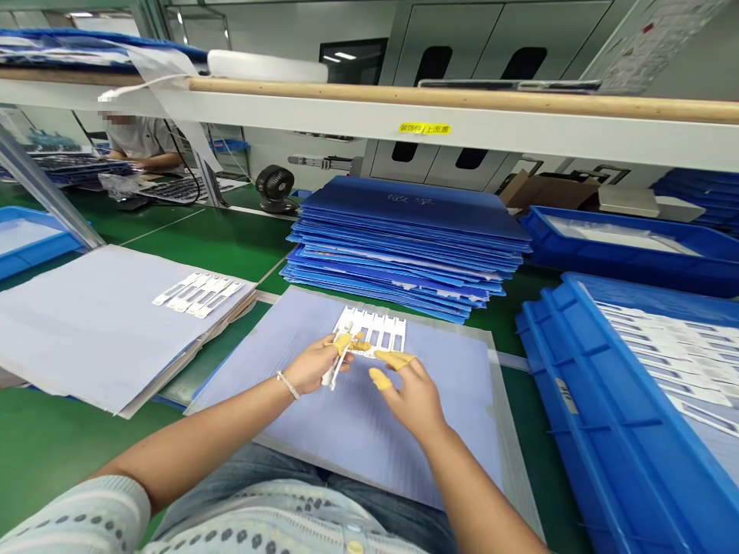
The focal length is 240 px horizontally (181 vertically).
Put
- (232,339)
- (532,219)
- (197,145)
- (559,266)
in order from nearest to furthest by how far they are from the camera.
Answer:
(197,145) < (232,339) < (559,266) < (532,219)

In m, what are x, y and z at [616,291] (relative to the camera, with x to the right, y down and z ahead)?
(0.503, 0.042, 0.627)

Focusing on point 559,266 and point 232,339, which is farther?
point 559,266

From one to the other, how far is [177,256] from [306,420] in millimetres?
1076

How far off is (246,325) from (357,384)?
11.21 inches

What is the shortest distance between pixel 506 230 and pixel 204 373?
70.4 cm

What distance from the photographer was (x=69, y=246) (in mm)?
555

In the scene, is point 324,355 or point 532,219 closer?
point 324,355

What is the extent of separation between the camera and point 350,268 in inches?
24.16

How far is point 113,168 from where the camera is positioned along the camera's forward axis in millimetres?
928

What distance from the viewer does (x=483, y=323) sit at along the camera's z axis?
148.0 centimetres

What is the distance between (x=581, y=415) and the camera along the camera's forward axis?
43.4 centimetres

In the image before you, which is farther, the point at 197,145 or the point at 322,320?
the point at 322,320

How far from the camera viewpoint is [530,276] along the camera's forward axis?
54.44 inches

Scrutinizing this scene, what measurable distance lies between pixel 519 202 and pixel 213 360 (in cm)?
142.4

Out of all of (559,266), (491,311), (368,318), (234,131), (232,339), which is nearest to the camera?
(232,339)

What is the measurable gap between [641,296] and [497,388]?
1.390 feet

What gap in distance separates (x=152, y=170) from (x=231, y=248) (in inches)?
34.99

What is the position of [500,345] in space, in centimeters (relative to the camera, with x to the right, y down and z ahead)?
(64.0, 46.6, 139.1)

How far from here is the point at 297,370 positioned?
30.9 cm

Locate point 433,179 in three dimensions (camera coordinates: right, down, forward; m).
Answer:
(0.326, -0.706, 1.415)

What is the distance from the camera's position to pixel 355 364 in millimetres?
462

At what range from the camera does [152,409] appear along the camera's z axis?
2.624 feet
